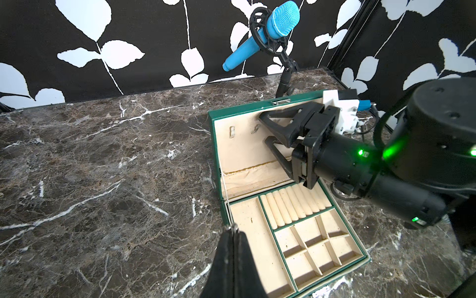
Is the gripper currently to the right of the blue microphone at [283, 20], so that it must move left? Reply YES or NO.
NO.
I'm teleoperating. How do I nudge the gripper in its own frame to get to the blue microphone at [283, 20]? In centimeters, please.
9.1cm to the right, 14.0cm up and 30.3cm forward.
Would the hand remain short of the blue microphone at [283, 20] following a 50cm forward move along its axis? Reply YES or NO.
NO.
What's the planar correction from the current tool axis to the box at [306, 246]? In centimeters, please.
13.4cm to the right and 20.6cm down.
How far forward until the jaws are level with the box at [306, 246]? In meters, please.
0.131m.
